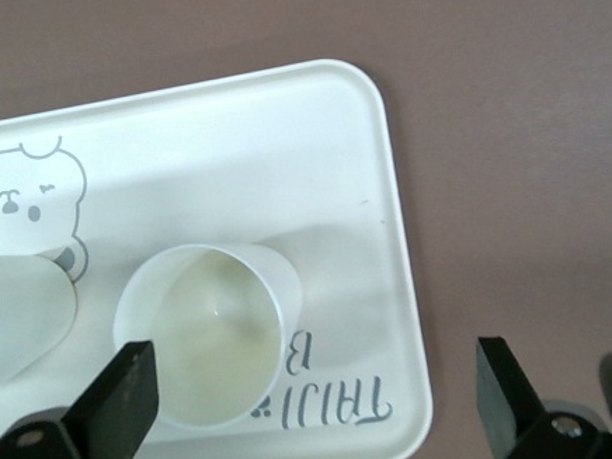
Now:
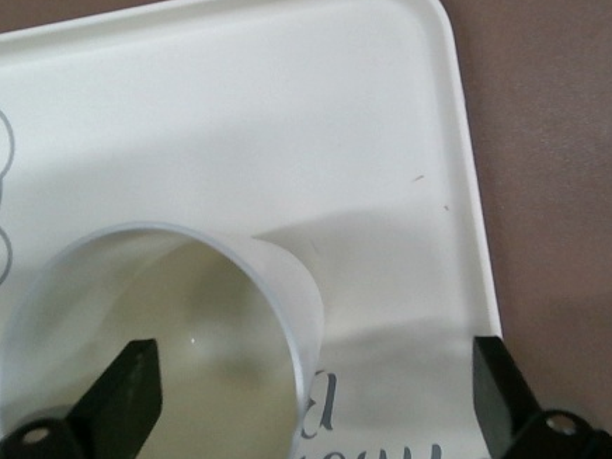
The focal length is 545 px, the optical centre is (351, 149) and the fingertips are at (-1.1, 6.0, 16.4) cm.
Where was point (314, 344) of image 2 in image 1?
[295, 314]
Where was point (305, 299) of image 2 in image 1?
[289, 285]
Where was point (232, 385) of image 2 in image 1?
[242, 340]
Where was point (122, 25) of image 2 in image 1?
[158, 100]
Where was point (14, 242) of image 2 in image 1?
[89, 247]
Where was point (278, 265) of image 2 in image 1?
[270, 263]
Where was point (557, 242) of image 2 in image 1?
[456, 242]
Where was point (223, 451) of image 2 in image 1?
[239, 380]
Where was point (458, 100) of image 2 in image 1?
[388, 152]
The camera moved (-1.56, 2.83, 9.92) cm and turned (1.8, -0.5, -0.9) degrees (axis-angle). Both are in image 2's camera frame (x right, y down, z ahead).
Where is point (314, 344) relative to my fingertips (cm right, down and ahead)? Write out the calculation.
In image 1: (295, 314)
Lens distortion: small
Without the rotation = (295, 314) rotated by (-1.8, 0.5, 0.9) degrees = (297, 332)
Shift in x = 297 - 314 = -17 px
Pixels from centre = 297 - 351 = -54 px
Depth = (focal length * move right - pixels from centre * move ahead) / shift = (545 * (-1.56) - (-54) * 9.92) / (-17) = (-850.2 - (-535.68)) / (-17) = -314.52 / (-17) = 18.5 cm
Right of the camera = (x - centre x) * depth / focal length = (314 - 351) * 18.5 / 545 = -1.3 cm
Down from the camera = (y - centre y) * depth / focal length = (344 - 149) * 18.5 / 545 = 6.6 cm
From the fingertips = (right, down, depth) - fingertips = (-1.3, 6.6, 18.5) - (-1.1, 6.0, 16.4) = (-0.2, 0.6, 2.1) cm
If I closed now, would that point be between the fingertips? no
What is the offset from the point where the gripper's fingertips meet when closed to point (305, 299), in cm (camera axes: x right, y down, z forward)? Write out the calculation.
In image 1: (289, 285)
Lens distortion: small
Without the rotation = (289, 285) rotated by (-1.8, 0.5, 0.9) degrees = (291, 302)
Shift in x = 291 - 305 = -14 px
Pixels from centre = 291 - 351 = -60 px
Depth = (focal length * move right - pixels from centre * move ahead) / shift = (545 * (-1.56) - (-60) * 9.92) / (-14) = (-850.2 - (-595.2)) / (-14) = -255 / (-14) = 18.2 cm
Right of the camera = (x - centre x) * depth / focal length = (305 - 351) * 18.2 / 545 = -1.5 cm
Down from the camera = (y - centre y) * depth / focal length = (299 - 149) * 18.2 / 545 = 5.0 cm
From the fingertips = (right, down, depth) - fingertips = (-1.5, 5.0, 18.2) - (-1.1, 6.0, 16.4) = (-0.4, -1.0, 1.8) cm
If I closed now, would that point be between the fingertips? no
